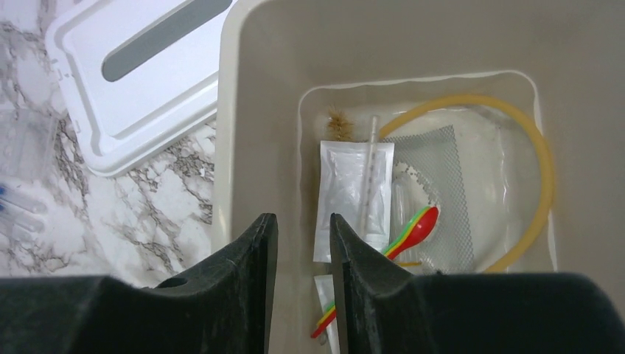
If you covered the right half of this photo with your hand, would most of the amber tubing at 542,169 still be visible?
A. no
B. yes

A

If something is placed just left of the amber tubing at 542,169 in the picture, is it on the side of the amber tubing at 542,169 that faces the small brush at 341,124?
A. yes
B. no

A

